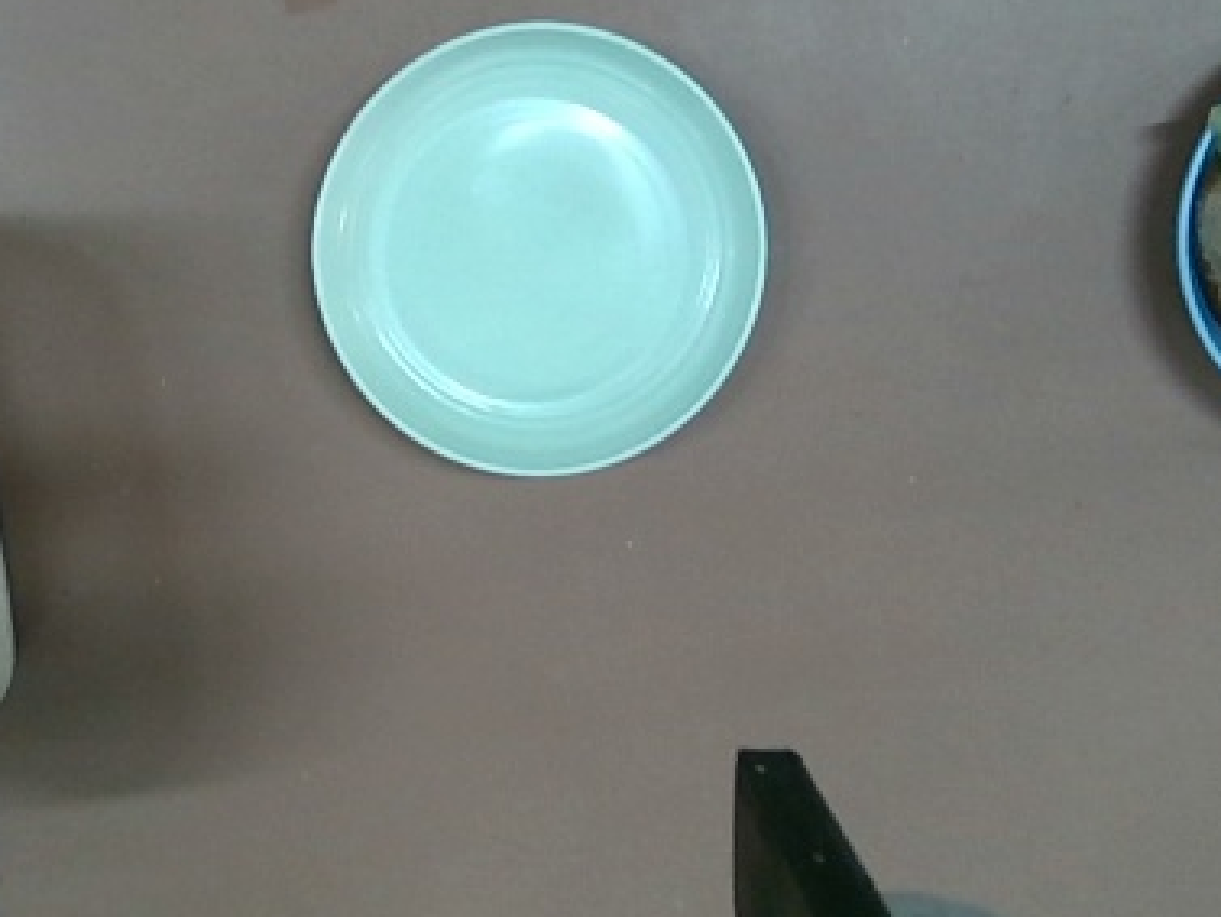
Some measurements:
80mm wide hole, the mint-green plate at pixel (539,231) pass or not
No
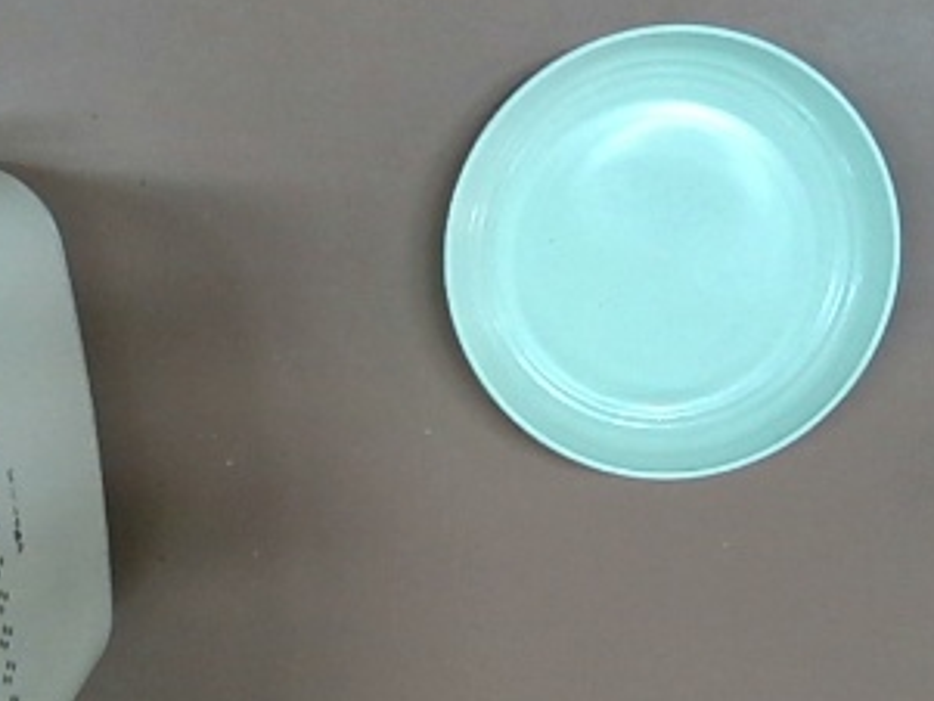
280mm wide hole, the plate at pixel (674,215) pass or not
Yes
